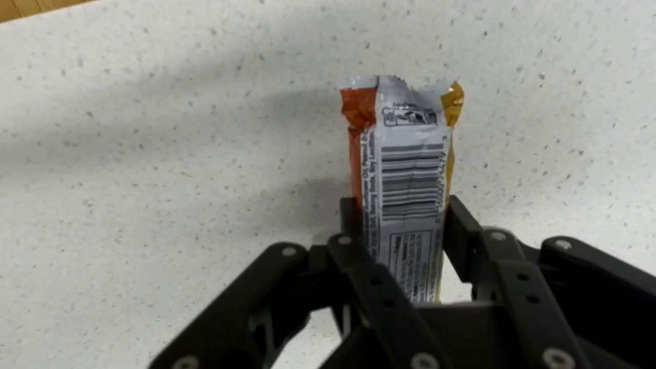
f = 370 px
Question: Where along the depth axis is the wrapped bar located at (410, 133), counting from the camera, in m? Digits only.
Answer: 0.137

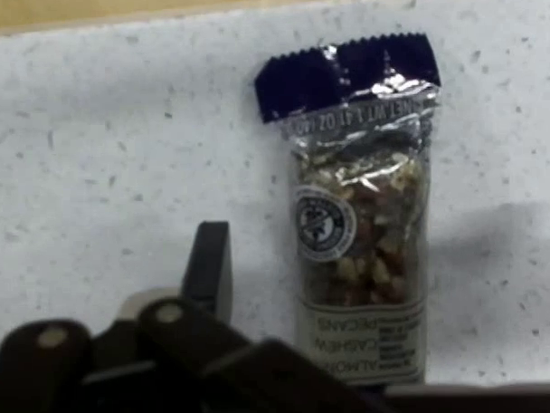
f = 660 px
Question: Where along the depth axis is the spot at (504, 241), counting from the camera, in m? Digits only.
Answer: 0.186

